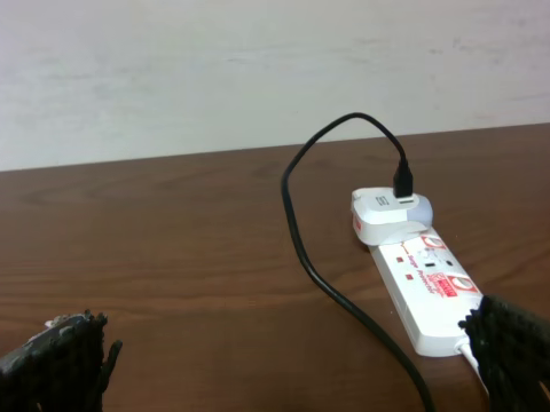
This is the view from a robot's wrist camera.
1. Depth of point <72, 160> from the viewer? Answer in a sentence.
Point <72, 160> lies at roughly 0.606 meters from the camera.
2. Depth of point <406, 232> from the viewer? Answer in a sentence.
Point <406, 232> lies at roughly 0.342 meters from the camera.
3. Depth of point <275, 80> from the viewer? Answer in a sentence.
Point <275, 80> lies at roughly 0.559 meters from the camera.
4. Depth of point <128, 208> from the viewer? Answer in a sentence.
Point <128, 208> lies at roughly 0.477 meters from the camera.
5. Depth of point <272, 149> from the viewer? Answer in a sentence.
Point <272, 149> lies at roughly 0.606 meters from the camera.
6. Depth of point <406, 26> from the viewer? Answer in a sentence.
Point <406, 26> lies at roughly 0.529 meters from the camera.
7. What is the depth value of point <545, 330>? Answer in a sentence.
In this image, the depth of point <545, 330> is roughly 0.072 meters.
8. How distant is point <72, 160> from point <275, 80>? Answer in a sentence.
Point <72, 160> lies at a distance from point <275, 80> of about 0.355 meters.
